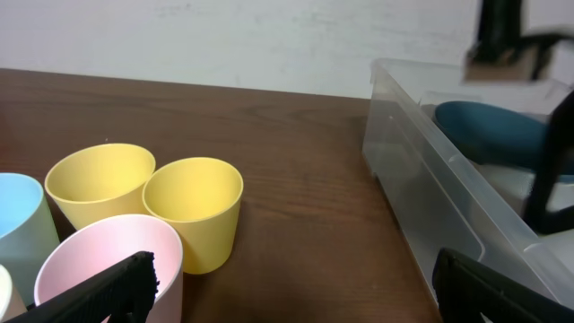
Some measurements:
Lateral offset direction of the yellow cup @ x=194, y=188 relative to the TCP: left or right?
Left

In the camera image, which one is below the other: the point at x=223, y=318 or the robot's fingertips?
The point at x=223, y=318

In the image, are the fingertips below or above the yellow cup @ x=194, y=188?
Below

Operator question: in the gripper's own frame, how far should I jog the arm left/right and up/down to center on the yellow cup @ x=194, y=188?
8.9 centimetres left; 7.1 centimetres down

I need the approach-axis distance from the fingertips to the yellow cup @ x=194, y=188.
16.4 centimetres

